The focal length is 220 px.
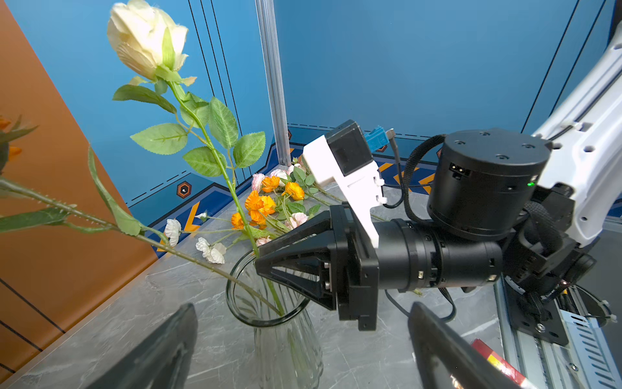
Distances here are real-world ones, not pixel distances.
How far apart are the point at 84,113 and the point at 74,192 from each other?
14.3 centimetres

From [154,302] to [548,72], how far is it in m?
0.998

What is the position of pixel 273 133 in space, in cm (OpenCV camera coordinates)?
(-12.5, -22.5, 92.6)

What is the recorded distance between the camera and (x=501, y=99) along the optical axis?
552 millimetres

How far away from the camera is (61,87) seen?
38.1 centimetres

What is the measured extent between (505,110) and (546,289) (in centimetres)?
40.6

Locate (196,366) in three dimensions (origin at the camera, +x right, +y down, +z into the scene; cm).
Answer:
(-17.9, 27.7, 36.5)

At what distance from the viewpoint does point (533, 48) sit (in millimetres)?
488

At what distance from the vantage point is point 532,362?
1.097 feet

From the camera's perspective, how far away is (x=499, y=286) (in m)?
0.432

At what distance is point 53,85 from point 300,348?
56.2cm

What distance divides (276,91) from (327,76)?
0.693 feet

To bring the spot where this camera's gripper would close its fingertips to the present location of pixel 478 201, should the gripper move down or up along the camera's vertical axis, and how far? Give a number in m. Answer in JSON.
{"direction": "up", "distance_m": 0.044}

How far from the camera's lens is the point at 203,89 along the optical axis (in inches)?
24.19

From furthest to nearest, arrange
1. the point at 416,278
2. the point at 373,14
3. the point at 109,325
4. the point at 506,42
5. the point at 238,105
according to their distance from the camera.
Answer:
1. the point at 238,105
2. the point at 373,14
3. the point at 506,42
4. the point at 109,325
5. the point at 416,278

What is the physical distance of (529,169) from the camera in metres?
0.129

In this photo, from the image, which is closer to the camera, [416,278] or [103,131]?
[416,278]

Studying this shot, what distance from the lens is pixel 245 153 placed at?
257 millimetres

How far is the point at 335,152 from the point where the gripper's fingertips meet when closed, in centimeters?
10.1

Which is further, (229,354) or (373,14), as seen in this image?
(373,14)

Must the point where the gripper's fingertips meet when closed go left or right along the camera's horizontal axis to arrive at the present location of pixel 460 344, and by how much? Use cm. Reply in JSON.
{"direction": "right", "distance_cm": 5.1}

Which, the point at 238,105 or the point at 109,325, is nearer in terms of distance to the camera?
the point at 109,325

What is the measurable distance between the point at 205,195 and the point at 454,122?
772 mm

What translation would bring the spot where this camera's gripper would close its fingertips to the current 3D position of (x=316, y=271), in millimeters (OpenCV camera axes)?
(13, 21, 113)

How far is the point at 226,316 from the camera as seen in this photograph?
429mm

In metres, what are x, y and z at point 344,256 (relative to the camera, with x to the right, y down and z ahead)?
(0.032, 0.048, 0.171)

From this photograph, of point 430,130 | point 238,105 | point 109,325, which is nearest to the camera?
point 109,325
